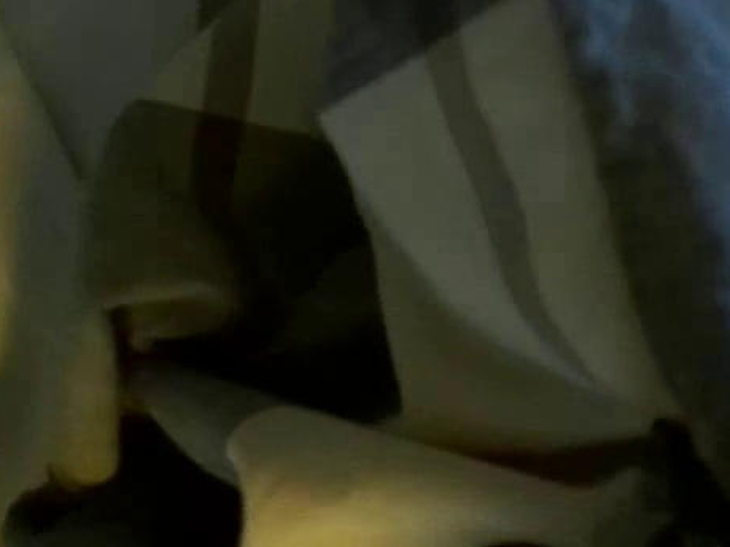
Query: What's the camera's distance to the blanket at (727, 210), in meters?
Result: Around 0.134 m.
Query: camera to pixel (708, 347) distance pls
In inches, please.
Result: 5.2 in.
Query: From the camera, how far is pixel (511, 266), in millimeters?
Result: Maybe 149 mm.
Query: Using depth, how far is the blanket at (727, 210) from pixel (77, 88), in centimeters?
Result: Roughly 16.8 cm.
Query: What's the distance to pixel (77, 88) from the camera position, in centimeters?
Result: Approximately 26.2 cm.
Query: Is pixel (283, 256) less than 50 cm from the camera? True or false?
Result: True
